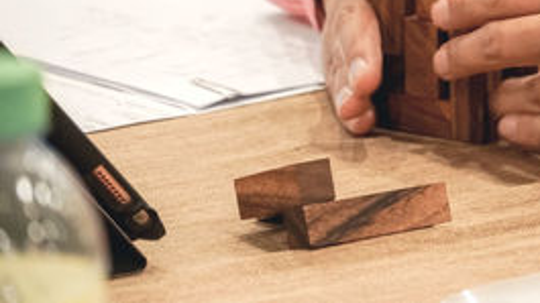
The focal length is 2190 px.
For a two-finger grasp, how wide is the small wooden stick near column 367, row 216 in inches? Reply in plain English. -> About 0.7 inches across.
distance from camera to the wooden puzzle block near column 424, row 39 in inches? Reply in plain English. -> About 40.5 inches from the camera.
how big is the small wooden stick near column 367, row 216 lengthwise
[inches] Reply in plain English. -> 2.6 inches, roughly.
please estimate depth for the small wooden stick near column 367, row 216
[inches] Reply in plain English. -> The camera is 35.7 inches from the small wooden stick near column 367, row 216.
